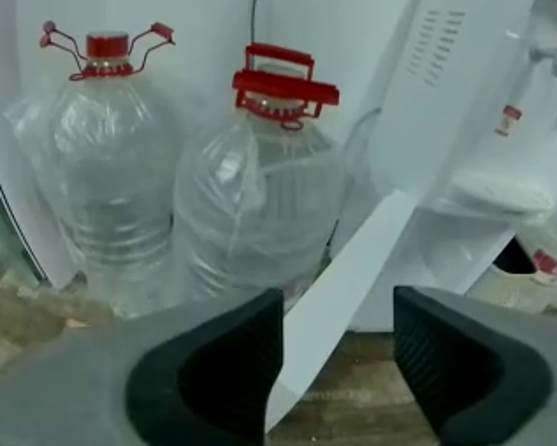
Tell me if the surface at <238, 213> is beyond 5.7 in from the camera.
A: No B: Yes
B

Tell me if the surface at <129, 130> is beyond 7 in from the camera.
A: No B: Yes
B

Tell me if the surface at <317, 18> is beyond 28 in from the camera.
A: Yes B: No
B

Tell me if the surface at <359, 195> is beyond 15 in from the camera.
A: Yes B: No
A

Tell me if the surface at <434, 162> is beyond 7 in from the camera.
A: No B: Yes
B

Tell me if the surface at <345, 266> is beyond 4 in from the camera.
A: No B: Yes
B

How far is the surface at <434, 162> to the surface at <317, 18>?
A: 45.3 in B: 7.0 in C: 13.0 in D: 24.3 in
C

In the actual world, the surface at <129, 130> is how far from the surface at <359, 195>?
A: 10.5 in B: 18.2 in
B

